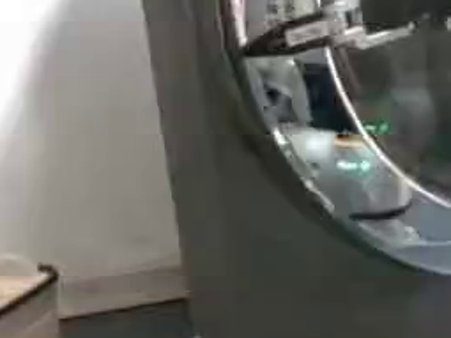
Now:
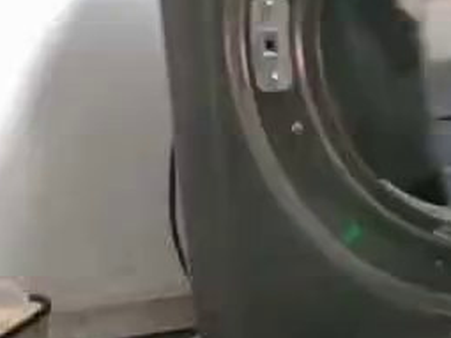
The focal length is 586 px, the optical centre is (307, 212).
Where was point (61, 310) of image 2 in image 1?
[70, 279]
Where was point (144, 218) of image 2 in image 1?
[149, 190]
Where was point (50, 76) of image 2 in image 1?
[50, 54]
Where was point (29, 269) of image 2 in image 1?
[41, 243]
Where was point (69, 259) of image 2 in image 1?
[79, 231]
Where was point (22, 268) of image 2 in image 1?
[34, 241]
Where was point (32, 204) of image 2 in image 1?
[41, 179]
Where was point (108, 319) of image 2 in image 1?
[120, 288]
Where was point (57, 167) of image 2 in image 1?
[62, 142]
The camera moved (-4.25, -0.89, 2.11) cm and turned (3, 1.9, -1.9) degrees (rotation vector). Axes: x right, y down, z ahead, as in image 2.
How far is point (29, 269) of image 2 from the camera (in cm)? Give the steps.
Same point in image 1: (41, 243)
Lens distortion: small
Corrected for the turn = (41, 243) rotated by (-3, -1.9, 1.9) degrees = (15, 265)
Disparity in x = 15 − 29 = -14 px
Pixels from centre = 15 − 307 = -292 px
Depth = (focal length × move right − pixels from centre × move ahead) / disparity = (586 × (-4.25) − (-292) × 2.11) / (-14) = (-2490.5 − (-616.12)) / (-14) = -1874.38 / (-14) = 133.9 cm
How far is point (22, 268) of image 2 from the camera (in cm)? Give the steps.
Same point in image 1: (34, 241)
Lens distortion: small
Corrected for the turn = (34, 241) rotated by (-3, -1.9, 1.9) degrees = (8, 263)
Disparity in x = 8 − 22 = -14 px
Pixels from centre = 8 − 307 = -299 px
Depth = (focal length × move right − pixels from centre × move ahead) / disparity = (586 × (-4.25) − (-299) × 2.11) / (-14) = (-2490.5 − (-630.89)) / (-14) = -1859.61 / (-14) = 132.8 cm
